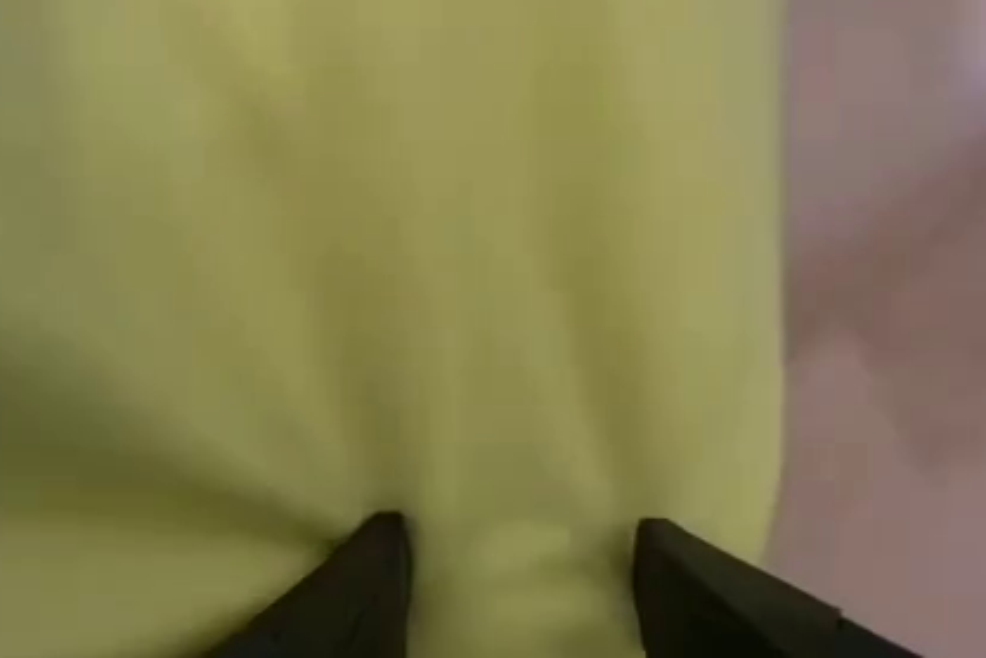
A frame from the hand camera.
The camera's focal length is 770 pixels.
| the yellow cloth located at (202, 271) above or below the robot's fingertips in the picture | above |
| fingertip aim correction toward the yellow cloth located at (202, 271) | 4.6 centimetres left; 3.9 centimetres up |
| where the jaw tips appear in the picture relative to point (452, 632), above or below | above |
